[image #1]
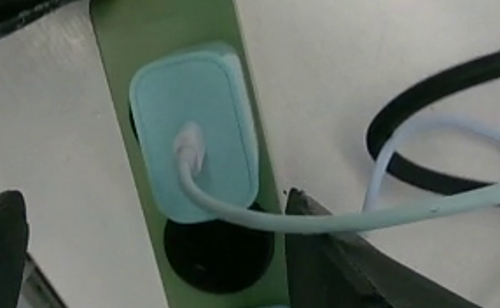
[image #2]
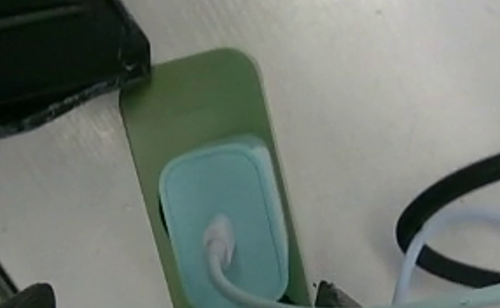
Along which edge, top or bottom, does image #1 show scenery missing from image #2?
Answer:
Bottom.
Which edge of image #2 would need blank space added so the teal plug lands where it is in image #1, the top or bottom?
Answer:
Bottom.
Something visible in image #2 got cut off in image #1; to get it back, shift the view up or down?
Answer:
Up.
